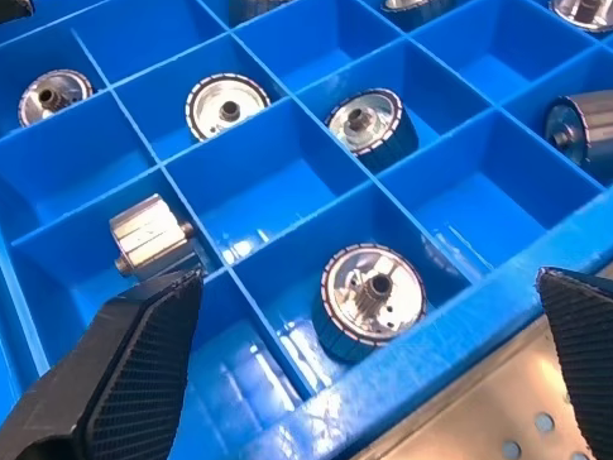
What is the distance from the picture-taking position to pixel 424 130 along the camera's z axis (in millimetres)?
225

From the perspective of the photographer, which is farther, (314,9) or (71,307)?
(314,9)

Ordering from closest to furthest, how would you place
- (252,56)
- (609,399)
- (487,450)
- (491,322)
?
(609,399) → (491,322) → (487,450) → (252,56)

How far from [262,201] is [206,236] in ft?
0.158

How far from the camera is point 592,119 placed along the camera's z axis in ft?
0.595

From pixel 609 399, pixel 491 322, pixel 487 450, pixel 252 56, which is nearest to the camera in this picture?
pixel 609 399

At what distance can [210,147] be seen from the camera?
7.57 inches

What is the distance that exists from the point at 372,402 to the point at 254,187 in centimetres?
12.6

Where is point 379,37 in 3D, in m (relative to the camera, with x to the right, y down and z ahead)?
(0.034, -0.088, 0.227)

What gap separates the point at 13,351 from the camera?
0.132 metres

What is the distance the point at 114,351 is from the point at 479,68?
0.228 meters

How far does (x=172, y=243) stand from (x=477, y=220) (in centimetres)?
11.9

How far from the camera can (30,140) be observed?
19.9 cm

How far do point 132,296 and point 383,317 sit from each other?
4.02 inches

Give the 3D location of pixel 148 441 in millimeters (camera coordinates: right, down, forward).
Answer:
(-23, 31, 74)

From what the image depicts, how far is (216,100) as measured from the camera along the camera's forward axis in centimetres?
21.1

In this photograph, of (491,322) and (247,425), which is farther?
(247,425)

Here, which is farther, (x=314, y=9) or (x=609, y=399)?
(x=314, y=9)

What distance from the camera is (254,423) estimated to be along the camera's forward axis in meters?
0.169

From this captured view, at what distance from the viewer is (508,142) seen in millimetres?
189

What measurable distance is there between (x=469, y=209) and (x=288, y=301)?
0.272 ft

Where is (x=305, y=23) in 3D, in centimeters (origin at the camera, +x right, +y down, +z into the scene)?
(-0.1, -9.9, 23.9)

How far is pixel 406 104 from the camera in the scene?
232 mm
